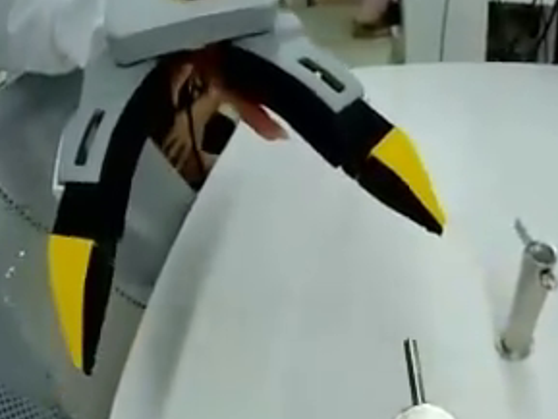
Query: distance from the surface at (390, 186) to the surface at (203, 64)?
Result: 11.3 cm
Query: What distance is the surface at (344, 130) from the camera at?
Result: 17.3 cm
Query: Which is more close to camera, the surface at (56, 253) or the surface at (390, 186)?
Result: the surface at (56, 253)
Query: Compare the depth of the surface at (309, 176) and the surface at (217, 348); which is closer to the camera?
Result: the surface at (217, 348)
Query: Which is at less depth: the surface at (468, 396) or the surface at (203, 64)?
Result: the surface at (468, 396)
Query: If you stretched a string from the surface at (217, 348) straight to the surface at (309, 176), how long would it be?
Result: 15.8 cm
